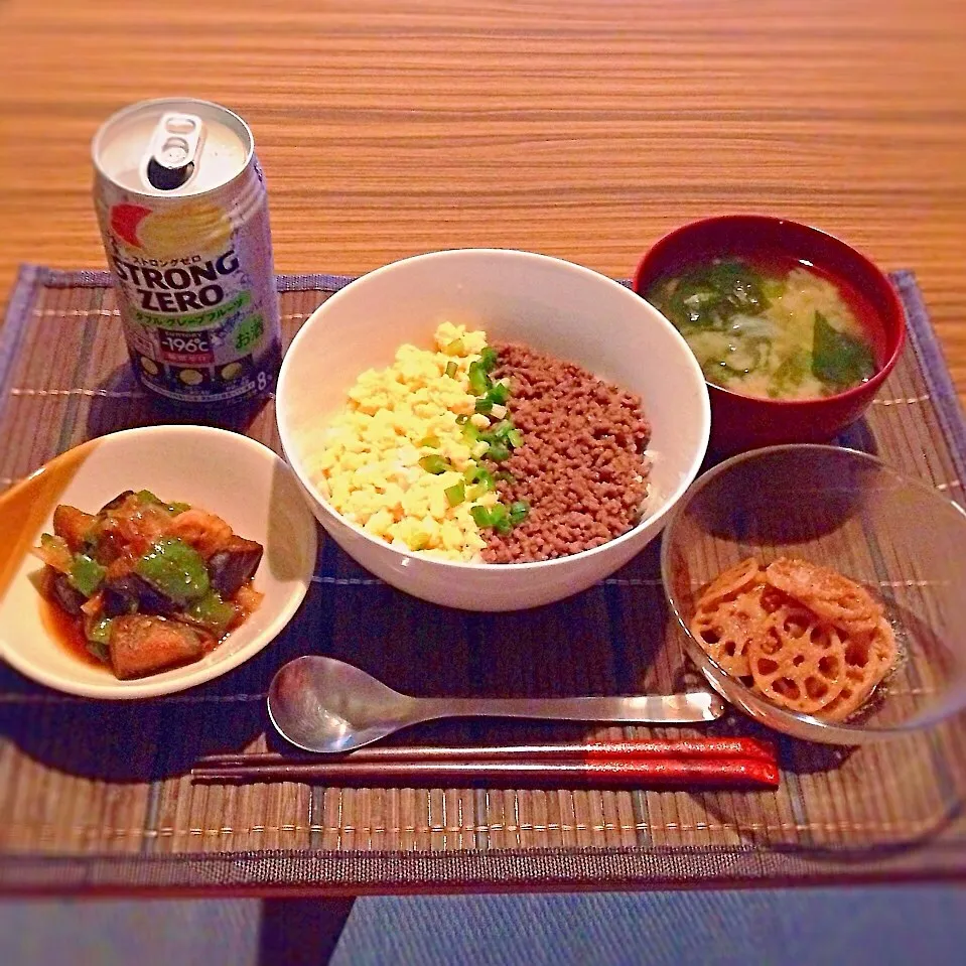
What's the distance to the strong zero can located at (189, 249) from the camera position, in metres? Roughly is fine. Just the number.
0.51
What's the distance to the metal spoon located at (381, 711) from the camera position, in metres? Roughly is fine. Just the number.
0.49
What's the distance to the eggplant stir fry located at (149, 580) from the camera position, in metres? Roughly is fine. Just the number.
0.50
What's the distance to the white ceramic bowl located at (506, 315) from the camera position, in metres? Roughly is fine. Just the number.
0.58
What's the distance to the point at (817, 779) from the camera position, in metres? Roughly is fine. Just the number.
0.49
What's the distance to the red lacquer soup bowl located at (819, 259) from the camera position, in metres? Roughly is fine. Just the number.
0.60
